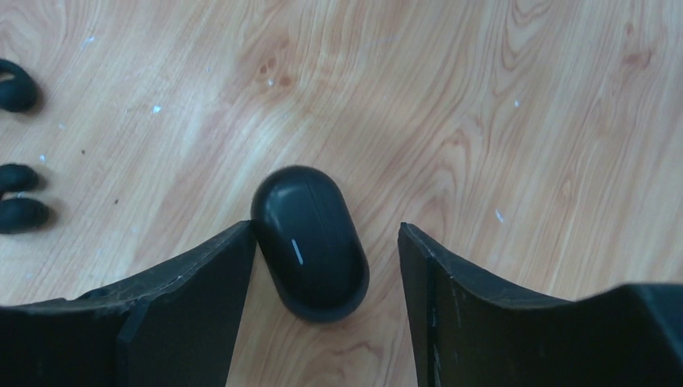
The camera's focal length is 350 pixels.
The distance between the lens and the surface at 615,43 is twenty-one centimetres.
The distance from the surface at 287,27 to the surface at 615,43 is twenty centimetres.
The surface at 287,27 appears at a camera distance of seventeen centimetres.
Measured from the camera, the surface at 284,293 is fourteen centimetres away.
